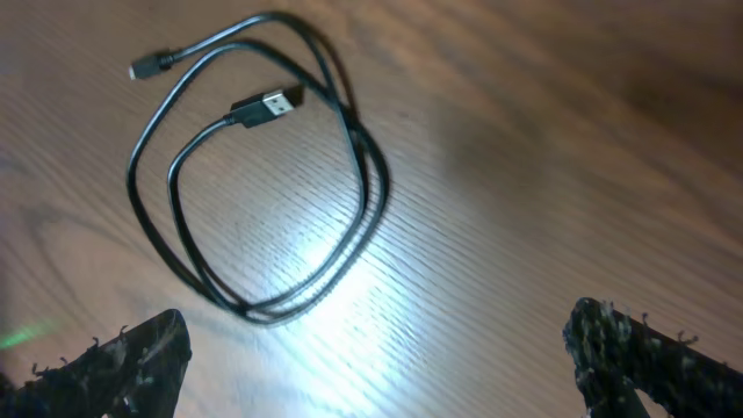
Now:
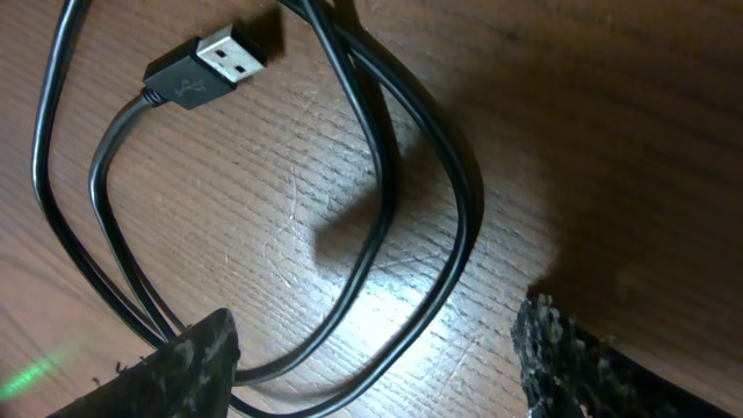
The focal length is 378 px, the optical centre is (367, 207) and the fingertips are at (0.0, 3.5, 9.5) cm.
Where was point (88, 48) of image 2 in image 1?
[192, 90]
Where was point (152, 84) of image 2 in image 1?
[234, 113]
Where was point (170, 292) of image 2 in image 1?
[201, 238]
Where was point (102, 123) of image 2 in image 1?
[188, 133]
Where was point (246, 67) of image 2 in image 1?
[285, 108]
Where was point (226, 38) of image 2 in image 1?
[279, 94]
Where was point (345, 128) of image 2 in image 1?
[328, 146]
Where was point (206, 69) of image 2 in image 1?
[265, 108]
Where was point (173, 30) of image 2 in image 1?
[245, 88]
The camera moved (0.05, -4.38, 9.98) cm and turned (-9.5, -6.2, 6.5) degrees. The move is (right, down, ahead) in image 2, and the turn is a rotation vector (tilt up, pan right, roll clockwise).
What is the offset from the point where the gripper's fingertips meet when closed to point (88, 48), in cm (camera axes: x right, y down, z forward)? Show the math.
Match in image 1: (192, 90)
Lens distortion: small
With the camera's turn undone = (192, 90) rotated by (9.5, 6.2, -6.5) degrees = (215, 44)
Parallax in x = 215 - 88 = 127 px
Pixels from centre = 215 - 367 = -152 px
Depth = (focal length * move right - pixels from centre * move ahead) / parallax = (378 * 0.05 - (-152) * 9.98) / 127 = (18.9 - (-1516.96)) / 127 = 1535.86 / 127 = 12.1 cm
Right of the camera ~ -9.1 cm
Down from the camera ~ -5.2 cm
Offset = (right, down, depth) - fingertips = (-9.1, -5.2, 12.1) - (0.0, 3.5, 9.5) = (-9.1, -8.7, 2.6) cm
Between the fingers? no
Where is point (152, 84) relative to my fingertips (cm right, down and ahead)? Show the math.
Match in image 1: (234, 113)
Lens distortion: small
With the camera's turn undone = (234, 113) rotated by (9.5, 6.2, -6.5) degrees = (259, 62)
Parallax in x = 259 - 152 = 107 px
Pixels from centre = 259 - 367 = -108 px
Depth = (focal length * move right - pixels from centre * move ahead) / parallax = (378 * 0.05 - (-108) * 9.98) / 107 = (18.9 - (-1077.84)) / 107 = 1096.74 / 107 = 10.2 cm
Right of the camera = (x - centre x) * depth / focal length = (152 - 367) * 10.2 / 378 = -5.8 cm
Down from the camera = (y - centre y) * depth / focal length = (84 - 207) * 10.2 / 378 = -3.3 cm
Offset = (right, down, depth) - fingertips = (-5.8, -3.3, 10.2) - (0.0, 3.5, 9.5) = (-5.8, -6.8, 0.7) cm
Between the fingers? no
